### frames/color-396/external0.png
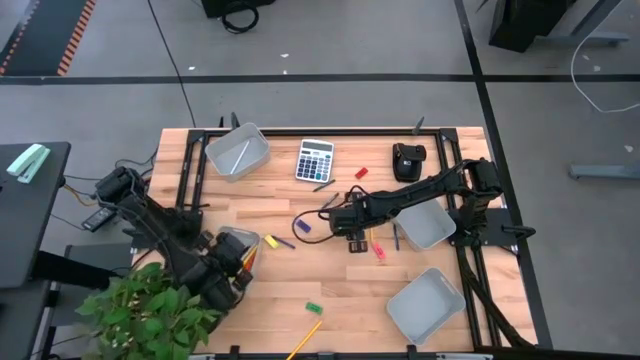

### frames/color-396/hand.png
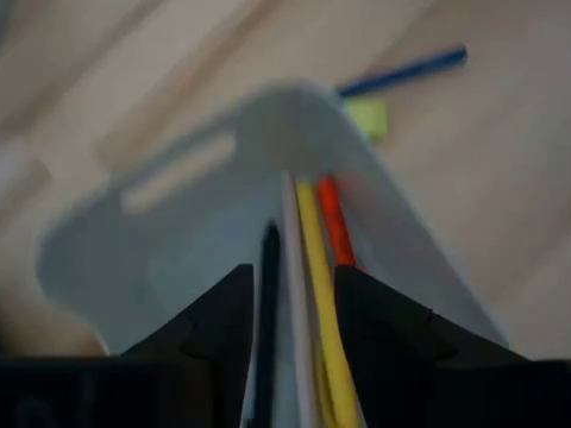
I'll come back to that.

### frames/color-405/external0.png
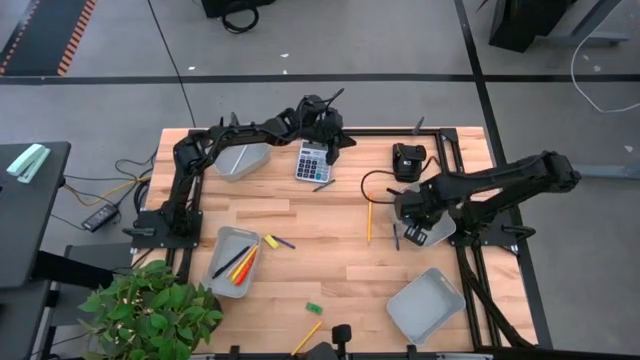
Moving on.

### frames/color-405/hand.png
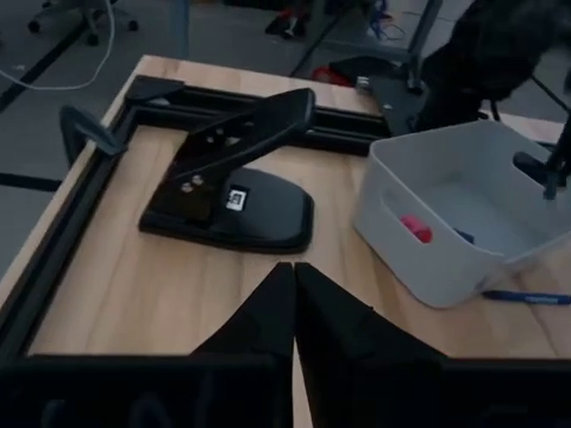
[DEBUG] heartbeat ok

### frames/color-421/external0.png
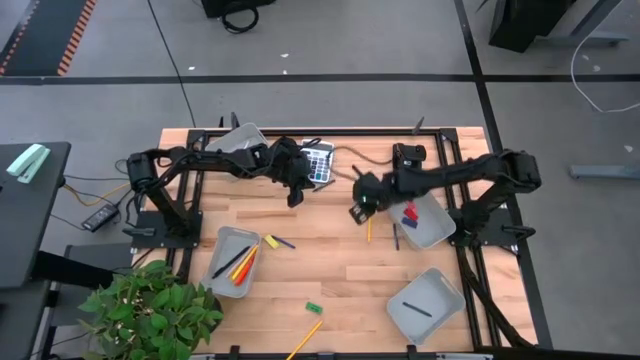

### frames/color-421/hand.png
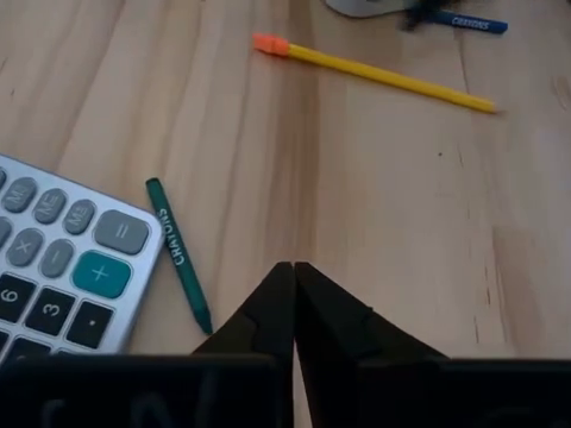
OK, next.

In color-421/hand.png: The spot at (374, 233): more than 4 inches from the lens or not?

Yes

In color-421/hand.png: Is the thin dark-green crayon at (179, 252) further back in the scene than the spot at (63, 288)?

Yes

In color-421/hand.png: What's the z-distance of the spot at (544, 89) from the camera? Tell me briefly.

About 12.3 inches.

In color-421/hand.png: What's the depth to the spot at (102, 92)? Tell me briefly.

About 9.0 inches from the camera.

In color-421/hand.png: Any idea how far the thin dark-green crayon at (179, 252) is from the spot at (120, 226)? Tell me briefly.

It comes to 1.2 inches.

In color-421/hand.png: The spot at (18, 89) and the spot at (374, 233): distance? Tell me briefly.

It's about 8.9 inches.

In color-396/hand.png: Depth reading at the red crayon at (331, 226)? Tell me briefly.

That's 7.9 inches.

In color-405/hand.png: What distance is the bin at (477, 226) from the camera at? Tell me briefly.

About 16.3 inches from the camera.

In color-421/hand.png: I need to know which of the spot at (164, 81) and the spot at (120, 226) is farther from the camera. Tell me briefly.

The spot at (164, 81) is the farther one.

